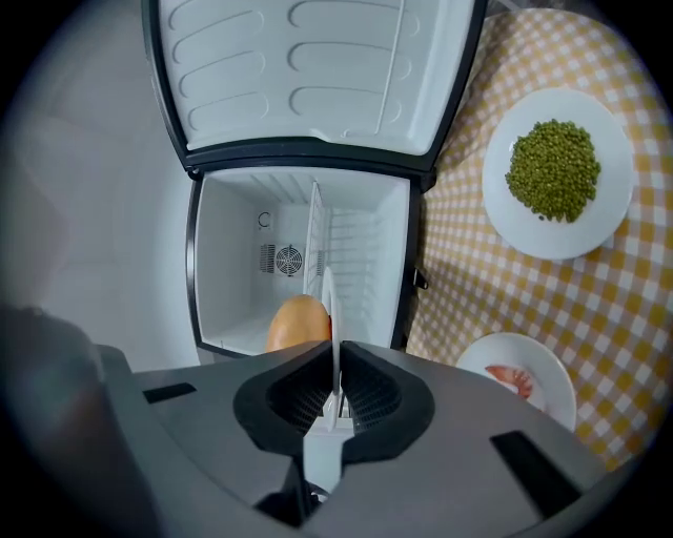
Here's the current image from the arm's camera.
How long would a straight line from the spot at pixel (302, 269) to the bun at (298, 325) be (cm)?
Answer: 36.5
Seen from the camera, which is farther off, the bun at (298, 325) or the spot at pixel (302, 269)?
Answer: spot at pixel (302, 269)
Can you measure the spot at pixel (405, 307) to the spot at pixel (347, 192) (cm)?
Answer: 27.3
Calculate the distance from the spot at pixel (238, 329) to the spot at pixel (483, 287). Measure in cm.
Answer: 50.4
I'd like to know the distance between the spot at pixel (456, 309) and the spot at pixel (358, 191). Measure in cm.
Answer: 29.1
